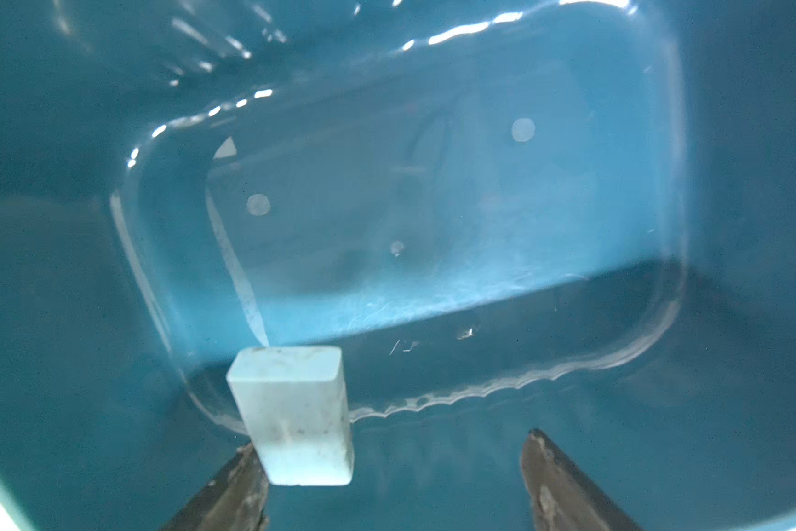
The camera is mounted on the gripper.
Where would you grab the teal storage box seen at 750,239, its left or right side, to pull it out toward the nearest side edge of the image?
Right
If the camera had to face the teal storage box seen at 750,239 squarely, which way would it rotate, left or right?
Right
